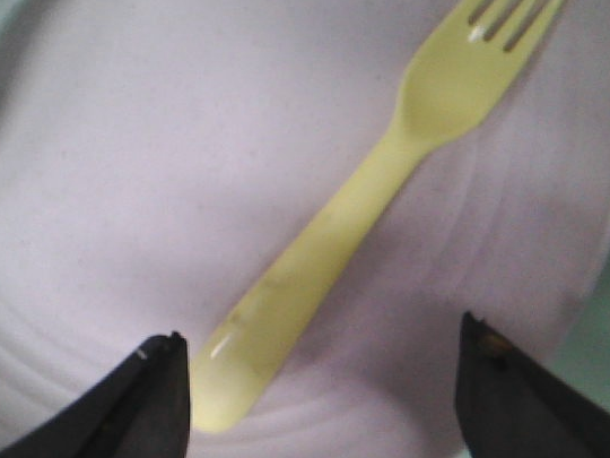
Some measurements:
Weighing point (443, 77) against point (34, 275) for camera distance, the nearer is point (443, 77).
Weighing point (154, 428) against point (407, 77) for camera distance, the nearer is point (154, 428).
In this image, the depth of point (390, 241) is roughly 17.0 centimetres.
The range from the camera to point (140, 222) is 17.1 centimetres.
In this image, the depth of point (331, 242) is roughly 15.7 centimetres.
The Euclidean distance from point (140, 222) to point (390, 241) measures 7.6 centimetres.
